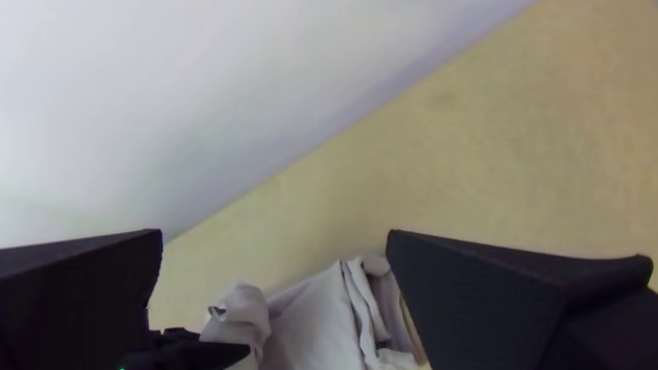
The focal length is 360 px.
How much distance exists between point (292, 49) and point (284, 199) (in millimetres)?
229

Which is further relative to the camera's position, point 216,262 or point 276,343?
point 216,262

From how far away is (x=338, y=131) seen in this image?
2.089ft

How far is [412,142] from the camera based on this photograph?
0.431 meters

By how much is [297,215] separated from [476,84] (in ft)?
1.009

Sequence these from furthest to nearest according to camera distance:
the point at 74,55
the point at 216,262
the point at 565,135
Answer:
the point at 216,262 → the point at 74,55 → the point at 565,135

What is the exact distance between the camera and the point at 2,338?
34 mm

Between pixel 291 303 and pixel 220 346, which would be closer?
pixel 220 346

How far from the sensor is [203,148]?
1.969ft

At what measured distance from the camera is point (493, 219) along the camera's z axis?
0.345 meters

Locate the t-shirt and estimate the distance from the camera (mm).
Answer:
(316, 341), 413 mm

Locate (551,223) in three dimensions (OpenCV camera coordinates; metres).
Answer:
(0.222, 0.043, 0.302)

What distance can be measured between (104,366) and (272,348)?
423mm

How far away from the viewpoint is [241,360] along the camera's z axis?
0.348 meters

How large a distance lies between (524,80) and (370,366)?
0.361 metres

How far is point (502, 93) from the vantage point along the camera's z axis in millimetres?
364

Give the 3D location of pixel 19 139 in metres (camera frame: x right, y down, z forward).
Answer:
(-0.543, -0.066, 0.449)

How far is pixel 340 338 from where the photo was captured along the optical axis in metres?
0.397
